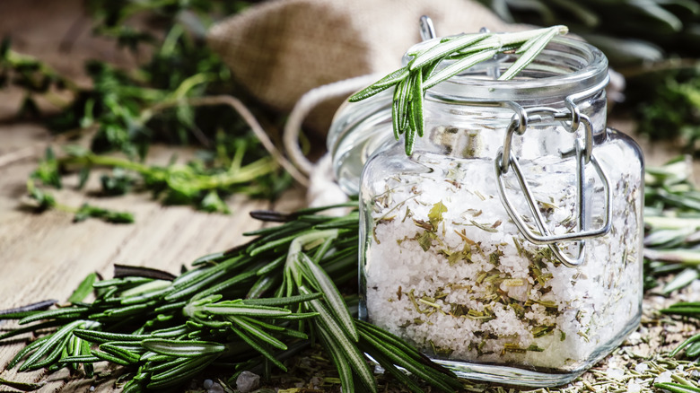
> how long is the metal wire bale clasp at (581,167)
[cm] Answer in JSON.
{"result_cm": 3.4}
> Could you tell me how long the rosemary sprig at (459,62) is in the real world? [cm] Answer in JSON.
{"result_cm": 4.9}
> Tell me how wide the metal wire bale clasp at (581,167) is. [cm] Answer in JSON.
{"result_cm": 2.2}
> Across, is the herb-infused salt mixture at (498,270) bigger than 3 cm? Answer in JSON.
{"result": true}
